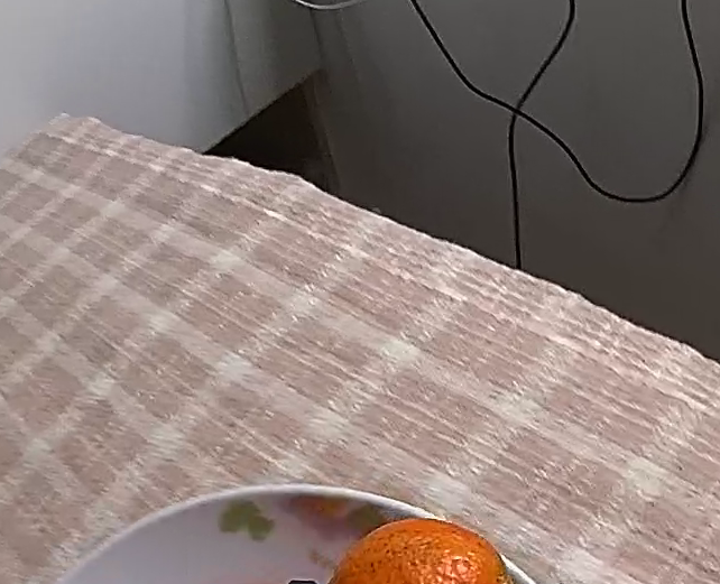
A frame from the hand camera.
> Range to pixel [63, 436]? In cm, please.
About 25.8cm
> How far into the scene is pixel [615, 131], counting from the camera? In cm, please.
About 50.5cm
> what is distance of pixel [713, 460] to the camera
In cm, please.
About 19.7cm
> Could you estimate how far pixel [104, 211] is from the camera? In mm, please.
About 361mm
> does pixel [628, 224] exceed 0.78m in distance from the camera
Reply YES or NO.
NO
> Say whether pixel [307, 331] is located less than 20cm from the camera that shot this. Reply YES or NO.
NO
